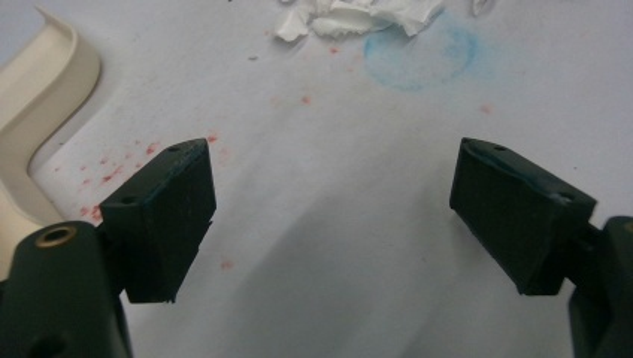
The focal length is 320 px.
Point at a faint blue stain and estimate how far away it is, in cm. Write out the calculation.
Position in the image: (412, 63)
Endpoints: (366, 67), (479, 42)
Apparent size = √((479 - 366)² + (67 - 42)²) = 116 px
True size ≈ 4.6 cm
Depth = focal length × true size / apparent size = 320 × 4.6 / 116 = 12.7 cm
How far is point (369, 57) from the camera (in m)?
0.141
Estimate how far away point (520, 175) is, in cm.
7.1
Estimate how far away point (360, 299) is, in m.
0.100
